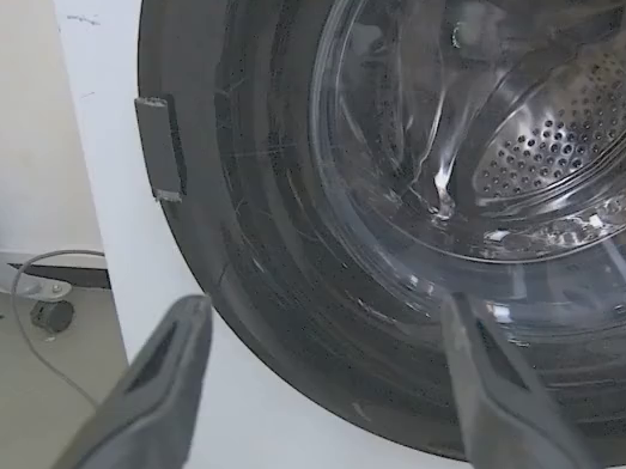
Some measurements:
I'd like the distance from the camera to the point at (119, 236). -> 41.8 cm
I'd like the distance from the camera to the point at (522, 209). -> 41.7 cm
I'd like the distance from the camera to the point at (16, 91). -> 96.4 cm
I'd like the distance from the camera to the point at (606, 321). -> 40.0 cm
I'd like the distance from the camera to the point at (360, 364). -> 40.4 cm
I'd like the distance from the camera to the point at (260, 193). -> 37.2 cm
